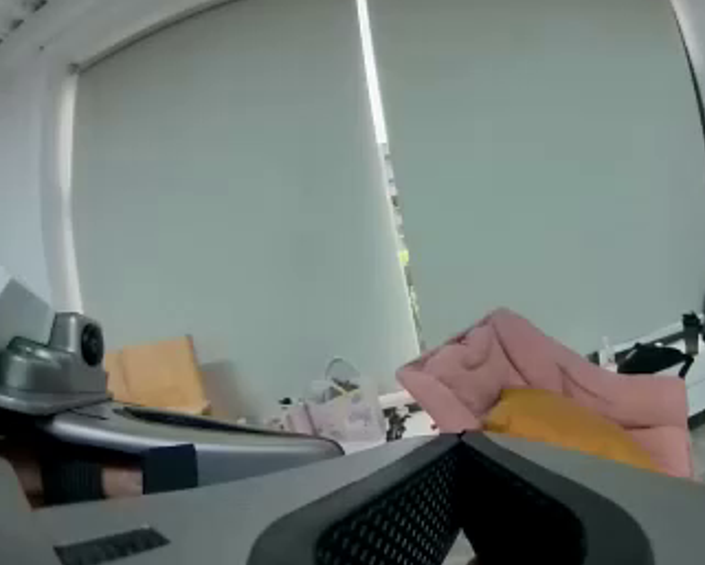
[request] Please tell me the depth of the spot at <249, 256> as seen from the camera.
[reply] About 146.6 centimeters
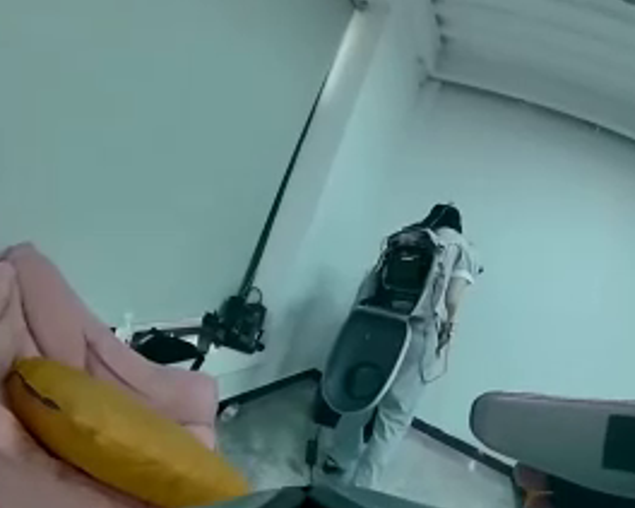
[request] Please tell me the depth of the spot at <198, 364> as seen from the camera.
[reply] About 156.4 centimeters
